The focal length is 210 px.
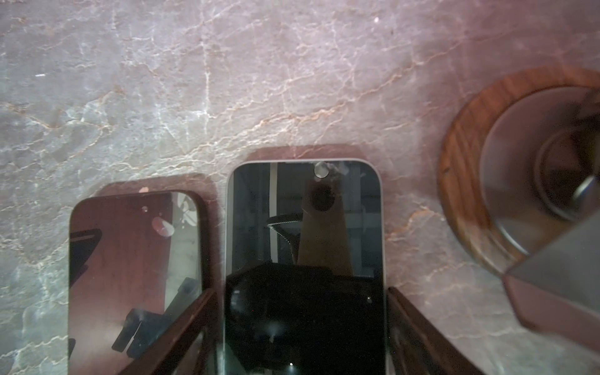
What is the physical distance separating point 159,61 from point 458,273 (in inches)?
7.25

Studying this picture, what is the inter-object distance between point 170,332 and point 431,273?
107 mm

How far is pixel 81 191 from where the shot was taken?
0.117 m

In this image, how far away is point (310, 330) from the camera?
0.090 meters

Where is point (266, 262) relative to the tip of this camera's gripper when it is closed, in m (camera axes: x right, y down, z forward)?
(-0.012, -0.017, 0.001)

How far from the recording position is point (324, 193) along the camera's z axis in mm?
95

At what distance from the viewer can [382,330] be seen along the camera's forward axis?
0.088m

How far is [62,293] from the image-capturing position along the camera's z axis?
0.372 feet

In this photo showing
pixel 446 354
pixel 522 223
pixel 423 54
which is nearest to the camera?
pixel 446 354

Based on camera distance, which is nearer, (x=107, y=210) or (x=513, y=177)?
(x=513, y=177)

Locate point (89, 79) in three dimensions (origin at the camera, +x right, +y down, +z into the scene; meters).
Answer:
(-0.121, -0.056, 0.123)

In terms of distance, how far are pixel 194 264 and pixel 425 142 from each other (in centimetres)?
12.2

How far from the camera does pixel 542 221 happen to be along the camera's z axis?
0.083 m

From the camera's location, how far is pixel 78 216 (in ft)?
0.359

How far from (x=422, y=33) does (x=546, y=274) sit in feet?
0.345

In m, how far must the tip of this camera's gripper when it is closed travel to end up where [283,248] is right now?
0.023

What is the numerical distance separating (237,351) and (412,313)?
7.5 centimetres

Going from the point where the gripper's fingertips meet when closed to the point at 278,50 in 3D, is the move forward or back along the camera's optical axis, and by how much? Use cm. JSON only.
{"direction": "forward", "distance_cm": 1.9}

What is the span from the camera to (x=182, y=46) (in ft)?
0.390

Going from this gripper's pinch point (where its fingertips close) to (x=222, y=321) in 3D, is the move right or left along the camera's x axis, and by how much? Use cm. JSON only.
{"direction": "left", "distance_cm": 3.3}

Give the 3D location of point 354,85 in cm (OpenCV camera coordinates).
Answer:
(2.9, -4.6, 10.7)

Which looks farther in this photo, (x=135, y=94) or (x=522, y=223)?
(x=135, y=94)

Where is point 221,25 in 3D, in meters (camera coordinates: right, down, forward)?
(-0.042, -0.082, 0.118)

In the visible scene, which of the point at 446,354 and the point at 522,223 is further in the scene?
the point at 522,223

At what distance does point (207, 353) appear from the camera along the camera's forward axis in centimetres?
9.0

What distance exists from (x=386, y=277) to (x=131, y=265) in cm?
12.3

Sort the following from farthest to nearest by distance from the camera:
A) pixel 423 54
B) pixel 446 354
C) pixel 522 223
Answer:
pixel 423 54 > pixel 522 223 > pixel 446 354
